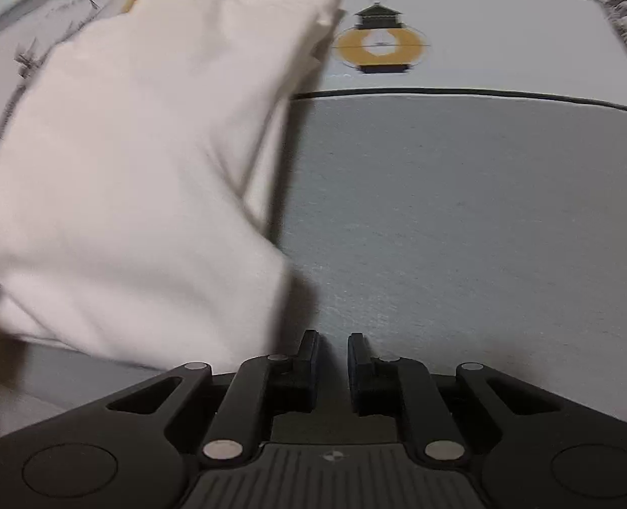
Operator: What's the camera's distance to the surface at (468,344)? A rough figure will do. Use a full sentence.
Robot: In this image, the depth of the surface at (468,344) is roughly 0.17 meters.
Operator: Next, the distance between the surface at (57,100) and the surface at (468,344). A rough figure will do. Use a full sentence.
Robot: The segment joining the surface at (57,100) and the surface at (468,344) has a length of 0.32 meters.
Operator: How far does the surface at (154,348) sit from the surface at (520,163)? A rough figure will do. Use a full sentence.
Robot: The distance separating the surface at (520,163) and the surface at (154,348) is roughly 0.22 meters.
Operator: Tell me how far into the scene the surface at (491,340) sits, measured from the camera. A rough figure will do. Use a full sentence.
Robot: The distance from the camera to the surface at (491,340) is 0.17 meters.
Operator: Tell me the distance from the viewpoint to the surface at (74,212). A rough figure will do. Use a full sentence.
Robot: The camera sees the surface at (74,212) at a depth of 0.18 meters.
